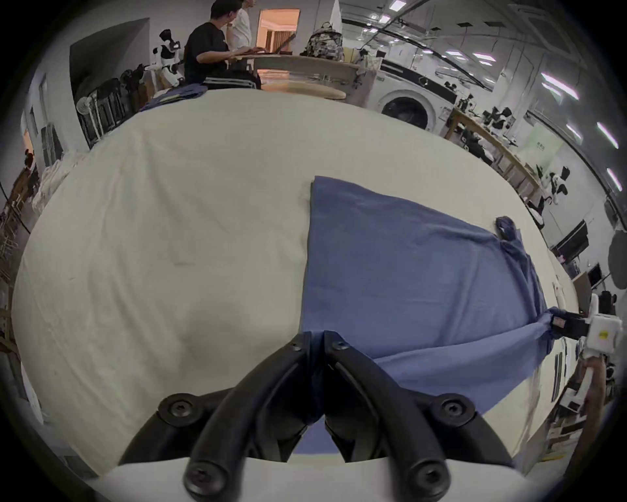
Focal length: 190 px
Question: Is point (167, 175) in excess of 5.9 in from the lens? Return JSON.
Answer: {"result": true}

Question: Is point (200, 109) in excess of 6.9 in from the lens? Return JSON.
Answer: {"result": true}

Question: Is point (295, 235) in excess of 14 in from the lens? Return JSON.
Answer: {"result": false}

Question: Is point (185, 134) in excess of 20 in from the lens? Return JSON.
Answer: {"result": false}

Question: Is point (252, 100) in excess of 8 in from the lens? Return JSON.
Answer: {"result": true}

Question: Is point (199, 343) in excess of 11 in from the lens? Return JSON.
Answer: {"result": false}

